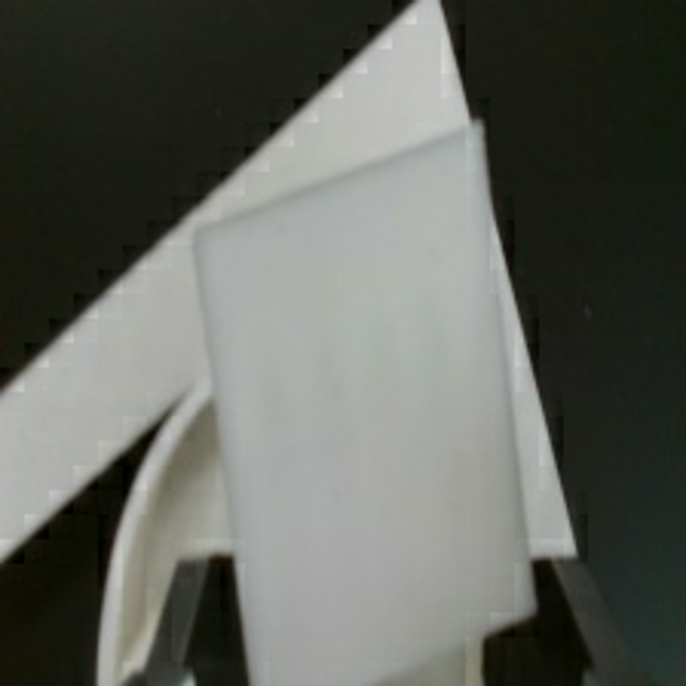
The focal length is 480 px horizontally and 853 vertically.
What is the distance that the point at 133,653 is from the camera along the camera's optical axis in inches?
5.06

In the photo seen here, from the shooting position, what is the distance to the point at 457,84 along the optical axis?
0.366 ft

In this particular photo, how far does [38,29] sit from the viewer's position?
5.36 inches

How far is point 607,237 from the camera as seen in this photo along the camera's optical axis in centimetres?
14.4

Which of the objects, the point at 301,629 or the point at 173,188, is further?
the point at 173,188

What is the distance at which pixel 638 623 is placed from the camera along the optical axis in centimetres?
15.9

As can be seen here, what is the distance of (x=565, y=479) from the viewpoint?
6.03 inches

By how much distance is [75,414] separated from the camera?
0.391 ft

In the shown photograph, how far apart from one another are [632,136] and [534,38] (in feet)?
0.109

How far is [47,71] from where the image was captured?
0.138 metres

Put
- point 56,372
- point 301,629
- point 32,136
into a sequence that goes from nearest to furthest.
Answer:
point 301,629 < point 56,372 < point 32,136

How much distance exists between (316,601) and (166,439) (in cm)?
5.8

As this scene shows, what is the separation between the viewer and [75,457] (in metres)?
0.120

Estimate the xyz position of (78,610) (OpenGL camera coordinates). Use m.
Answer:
(-0.087, -0.050, -0.157)

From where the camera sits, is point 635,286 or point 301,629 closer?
point 301,629

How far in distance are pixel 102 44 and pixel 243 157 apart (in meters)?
0.042

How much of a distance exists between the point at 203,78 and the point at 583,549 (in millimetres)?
142

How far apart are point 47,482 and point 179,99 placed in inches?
2.62

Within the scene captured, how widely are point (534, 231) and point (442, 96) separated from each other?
0.048 m

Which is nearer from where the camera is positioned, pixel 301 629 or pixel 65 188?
pixel 301 629

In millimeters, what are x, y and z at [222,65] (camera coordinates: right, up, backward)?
(-36, 43, -137)

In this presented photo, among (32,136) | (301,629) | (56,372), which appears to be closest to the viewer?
(301,629)

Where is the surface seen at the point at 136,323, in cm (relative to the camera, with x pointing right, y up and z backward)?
(-5.1, 0.2, -11.6)
